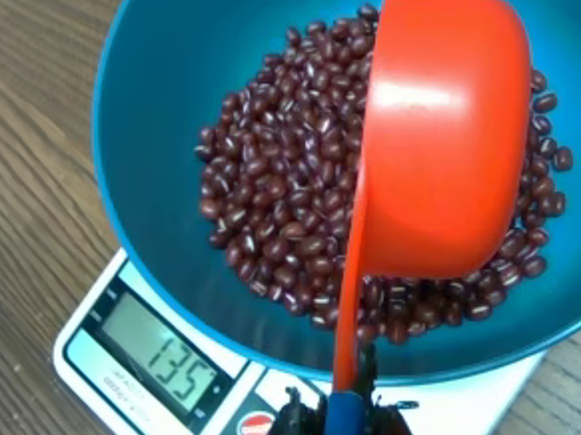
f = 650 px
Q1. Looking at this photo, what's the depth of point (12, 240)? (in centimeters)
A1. About 31.3cm

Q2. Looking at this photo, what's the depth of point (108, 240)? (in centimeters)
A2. About 29.8cm

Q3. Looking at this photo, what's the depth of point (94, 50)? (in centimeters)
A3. About 33.7cm

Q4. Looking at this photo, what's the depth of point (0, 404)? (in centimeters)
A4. About 28.7cm

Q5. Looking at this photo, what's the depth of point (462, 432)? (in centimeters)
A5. About 20.9cm

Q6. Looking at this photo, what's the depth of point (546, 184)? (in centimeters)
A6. About 19.9cm

